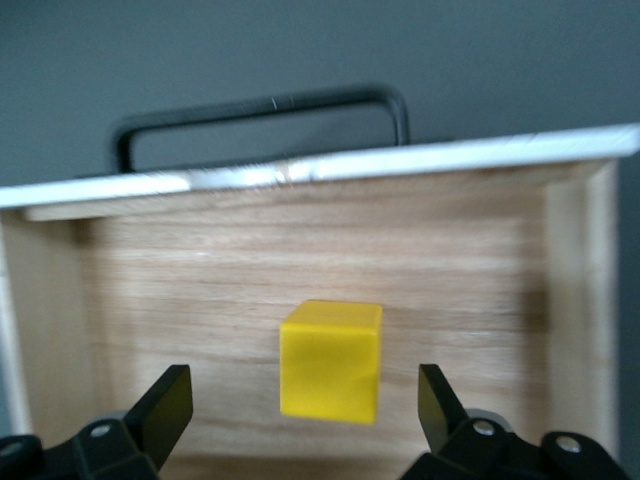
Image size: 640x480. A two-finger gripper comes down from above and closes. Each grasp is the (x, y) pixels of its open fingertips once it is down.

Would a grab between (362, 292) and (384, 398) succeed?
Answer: Yes

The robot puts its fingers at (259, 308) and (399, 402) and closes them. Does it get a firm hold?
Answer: Yes

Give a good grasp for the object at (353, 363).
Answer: [[274, 342], [402, 351]]

